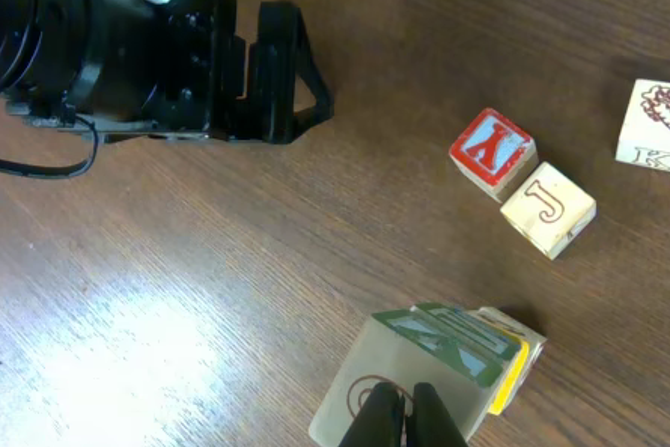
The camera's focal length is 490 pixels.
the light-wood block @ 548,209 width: 32 mm
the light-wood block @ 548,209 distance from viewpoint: 217 mm
